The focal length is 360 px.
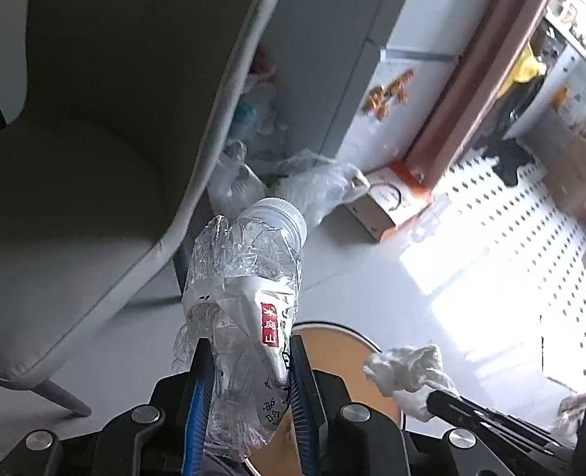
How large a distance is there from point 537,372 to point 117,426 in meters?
1.48

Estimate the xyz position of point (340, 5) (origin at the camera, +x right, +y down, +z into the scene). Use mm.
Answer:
(130, -550, 710)

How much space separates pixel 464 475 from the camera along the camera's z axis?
0.05 m

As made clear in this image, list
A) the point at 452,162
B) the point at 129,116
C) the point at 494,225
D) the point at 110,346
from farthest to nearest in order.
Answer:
the point at 494,225
the point at 452,162
the point at 110,346
the point at 129,116

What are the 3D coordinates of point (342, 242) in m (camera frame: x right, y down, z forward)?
(0.154, 0.014, 1.090)

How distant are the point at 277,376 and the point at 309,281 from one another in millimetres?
873

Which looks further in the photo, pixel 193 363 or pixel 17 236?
pixel 17 236

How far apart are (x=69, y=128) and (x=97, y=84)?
0.310 feet

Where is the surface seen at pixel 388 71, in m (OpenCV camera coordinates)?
(0.238, -0.398, 0.767)

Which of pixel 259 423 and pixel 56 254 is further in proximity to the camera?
pixel 56 254

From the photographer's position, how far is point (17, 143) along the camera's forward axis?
0.45 m

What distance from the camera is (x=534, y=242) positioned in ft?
4.86

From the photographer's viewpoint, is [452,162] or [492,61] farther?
[452,162]

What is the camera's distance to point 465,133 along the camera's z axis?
1.03m

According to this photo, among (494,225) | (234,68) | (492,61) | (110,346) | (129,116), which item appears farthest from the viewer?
(494,225)

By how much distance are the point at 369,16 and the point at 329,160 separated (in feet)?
1.21

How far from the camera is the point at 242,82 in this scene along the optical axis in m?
0.32

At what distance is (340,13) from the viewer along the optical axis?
724mm

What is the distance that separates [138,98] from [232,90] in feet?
0.76

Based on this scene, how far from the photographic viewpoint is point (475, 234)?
1.33 m

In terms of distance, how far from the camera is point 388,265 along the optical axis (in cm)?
109.5

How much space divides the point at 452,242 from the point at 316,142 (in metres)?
0.67

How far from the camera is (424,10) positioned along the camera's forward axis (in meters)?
0.64
